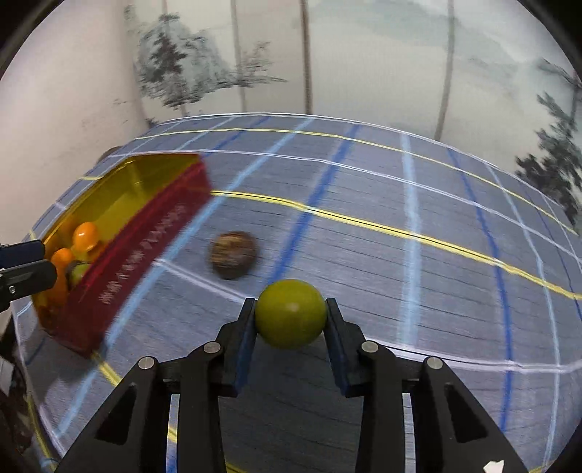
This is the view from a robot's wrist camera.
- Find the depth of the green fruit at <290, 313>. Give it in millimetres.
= 95
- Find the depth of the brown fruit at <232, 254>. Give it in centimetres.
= 15.6
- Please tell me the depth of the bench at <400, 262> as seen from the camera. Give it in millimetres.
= 169
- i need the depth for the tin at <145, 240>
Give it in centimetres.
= 16.7
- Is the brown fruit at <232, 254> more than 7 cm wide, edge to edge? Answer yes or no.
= No
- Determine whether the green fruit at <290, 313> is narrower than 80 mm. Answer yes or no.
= Yes
